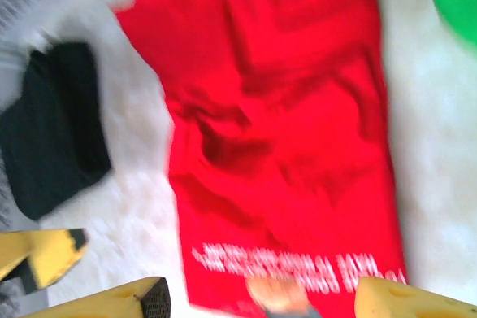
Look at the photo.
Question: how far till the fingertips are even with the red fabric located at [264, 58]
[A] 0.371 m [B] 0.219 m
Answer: B

